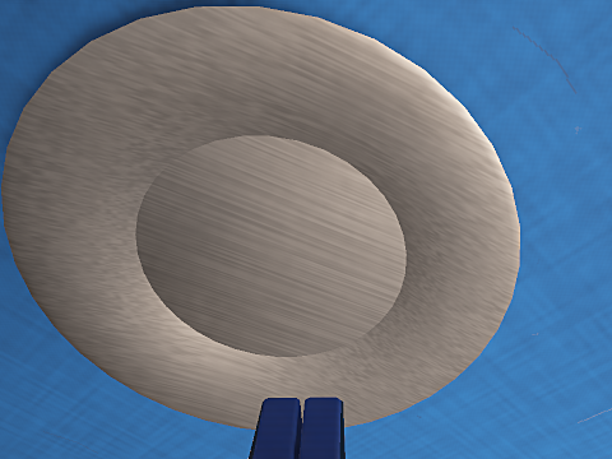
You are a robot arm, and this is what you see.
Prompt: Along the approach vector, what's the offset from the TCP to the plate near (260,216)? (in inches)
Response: 3.7 in

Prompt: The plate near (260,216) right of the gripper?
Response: no

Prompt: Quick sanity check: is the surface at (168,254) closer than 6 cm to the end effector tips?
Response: no

